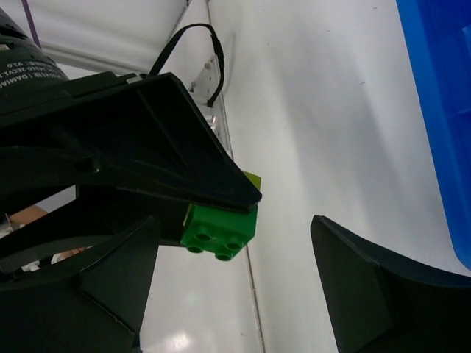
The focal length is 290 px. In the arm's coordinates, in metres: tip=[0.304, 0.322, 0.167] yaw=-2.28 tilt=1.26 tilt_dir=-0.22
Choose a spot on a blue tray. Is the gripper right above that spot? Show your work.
Blue tray: pixel (436, 25)
Spot straight below the gripper: (235, 222)
Offset right in the picture ≈ 0.061 m
Offset up in the picture ≈ 0.121 m
Picture right, in the arm's axes = (cos(yaw), sin(yaw)) = (cos(-2.28), sin(-2.28)) = (-0.651, -0.759)
Picture up, in the arm's axes = (-sin(yaw), cos(yaw)) = (0.759, -0.651)
Move = offset right × picture right + offset up × picture up = 0.061 × (-0.651, -0.759) + 0.121 × (0.759, -0.651) = (0.052, -0.125) m
Goal = tip + move = (0.304, 0.322) + (0.052, -0.125) = (0.356, 0.197) m
Distance to move = √(0.052² + (-0.125)²) = 0.135 m
Lined up (within 0.02 m)? 0.135 ≥ 0.02, so no
